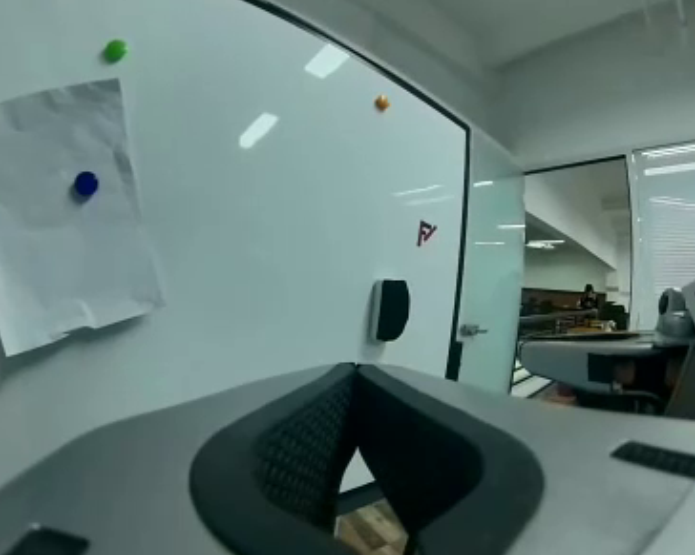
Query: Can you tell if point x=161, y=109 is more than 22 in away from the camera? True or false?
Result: False
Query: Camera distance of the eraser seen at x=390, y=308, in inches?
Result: 21.1 in or so.
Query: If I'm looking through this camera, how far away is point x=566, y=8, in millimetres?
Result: Estimated at 1333 mm.
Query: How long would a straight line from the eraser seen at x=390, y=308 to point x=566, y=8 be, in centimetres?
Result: Around 284.5 cm.
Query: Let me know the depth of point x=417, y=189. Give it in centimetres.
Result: Estimated at 58.9 cm.
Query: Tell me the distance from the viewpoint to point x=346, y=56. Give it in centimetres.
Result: About 45.3 cm.
